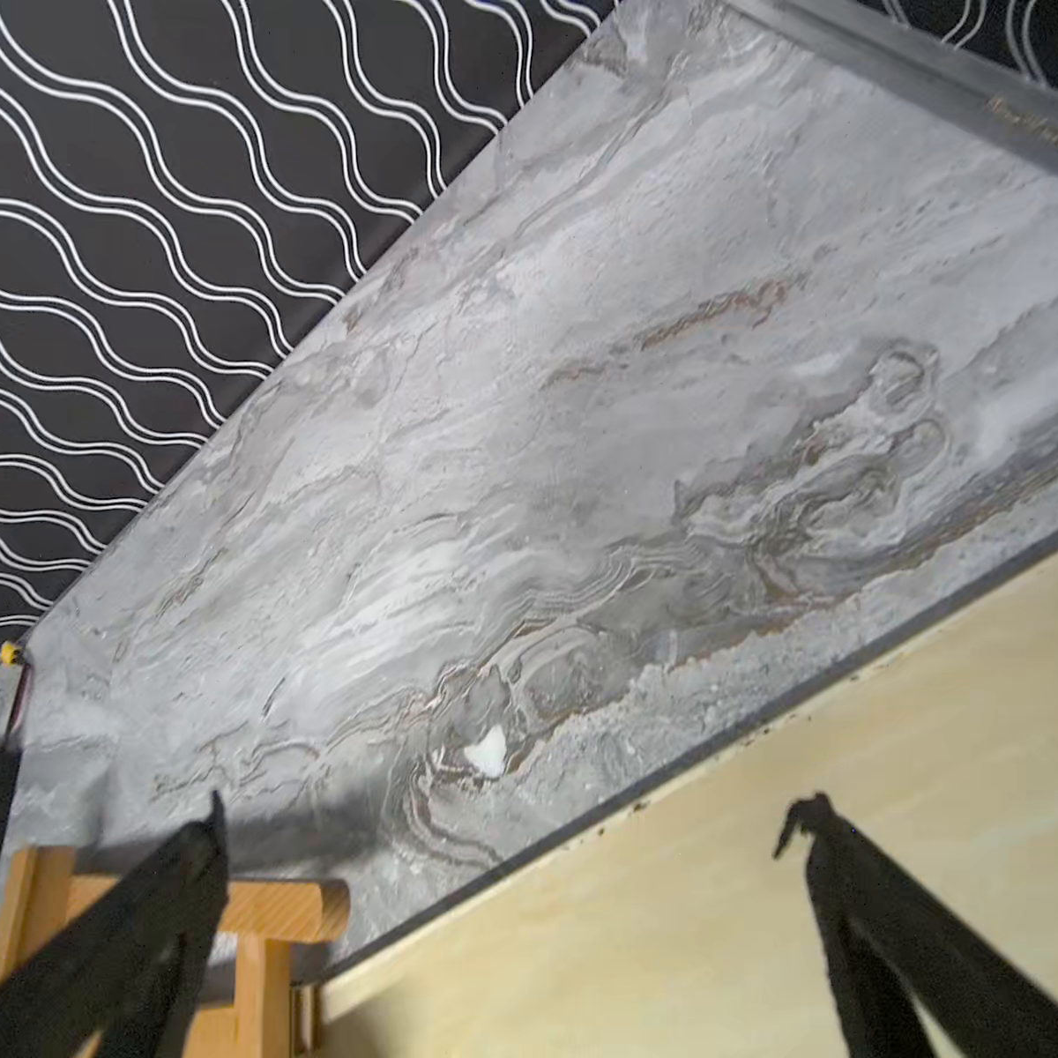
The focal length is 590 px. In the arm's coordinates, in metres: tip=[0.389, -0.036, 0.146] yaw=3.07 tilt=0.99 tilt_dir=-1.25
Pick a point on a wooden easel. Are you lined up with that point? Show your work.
Wooden easel: at (279, 916)
Where the gripper would land, going straight down: (719, 829)
Offset right in the picture ≈ -0.175 m
Offset up in the picture ≈ -0.035 m
Picture right, in the arm's axes = (cos(yaw), sin(yaw)) = (cos(3.07), sin(3.07)) = (-0.997, 0.072)
Picture up, in the arm's axes = (-sin(yaw), cos(yaw)) = (-0.072, -0.997)
Move = offset right · picture right + offset up · picture up = -0.175 · (-0.997, 0.072) + (-0.035) · (-0.072, -0.997) = (0.177, 0.022) m
New position = tip + move = (0.389, -0.036) + (0.177, 0.022) = (0.566, -0.014) m
Distance to move = √(0.177² + 0.022²) = 0.178 m
Lined up (within 0.02 m)? 0.178 ≥ 0.02, so no
